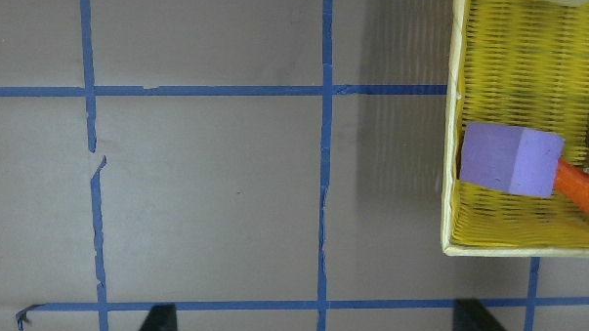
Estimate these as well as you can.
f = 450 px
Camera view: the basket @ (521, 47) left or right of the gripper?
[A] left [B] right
B
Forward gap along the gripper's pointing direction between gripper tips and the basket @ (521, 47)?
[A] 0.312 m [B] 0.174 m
A
